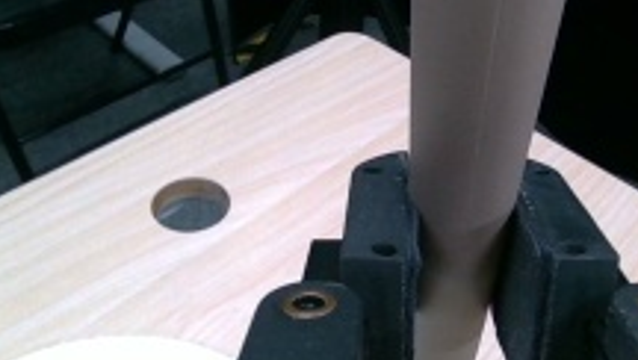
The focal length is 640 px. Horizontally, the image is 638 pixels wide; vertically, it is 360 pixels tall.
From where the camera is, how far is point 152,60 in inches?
64.40

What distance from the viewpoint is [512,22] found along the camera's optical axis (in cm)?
6.9

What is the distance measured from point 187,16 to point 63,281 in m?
1.56

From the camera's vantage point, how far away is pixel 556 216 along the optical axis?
0.09 metres

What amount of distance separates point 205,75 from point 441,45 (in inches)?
63.44

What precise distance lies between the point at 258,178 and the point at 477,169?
38.0 cm

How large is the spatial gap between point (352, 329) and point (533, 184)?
44 millimetres

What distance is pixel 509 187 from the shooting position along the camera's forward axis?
8.7cm

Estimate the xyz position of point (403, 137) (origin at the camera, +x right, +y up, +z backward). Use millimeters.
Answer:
(67, 33, -500)

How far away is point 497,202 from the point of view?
0.09 meters

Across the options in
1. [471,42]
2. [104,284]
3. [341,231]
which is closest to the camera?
[471,42]

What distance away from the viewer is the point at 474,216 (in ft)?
0.29

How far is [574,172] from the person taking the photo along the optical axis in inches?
18.86

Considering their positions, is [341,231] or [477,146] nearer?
[477,146]

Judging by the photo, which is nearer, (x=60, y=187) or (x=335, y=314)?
(x=335, y=314)

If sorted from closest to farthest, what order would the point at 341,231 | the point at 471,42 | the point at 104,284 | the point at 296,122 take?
1. the point at 471,42
2. the point at 104,284
3. the point at 341,231
4. the point at 296,122

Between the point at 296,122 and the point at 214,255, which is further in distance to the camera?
the point at 296,122

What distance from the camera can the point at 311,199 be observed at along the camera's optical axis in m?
0.45

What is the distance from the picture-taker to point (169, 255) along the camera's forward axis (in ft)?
1.33

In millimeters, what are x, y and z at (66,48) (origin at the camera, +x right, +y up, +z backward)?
(-615, 323, -1697)

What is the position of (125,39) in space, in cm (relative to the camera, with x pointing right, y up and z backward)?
(-47.2, 34.7, -169.0)

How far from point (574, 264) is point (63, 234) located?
38.6 centimetres
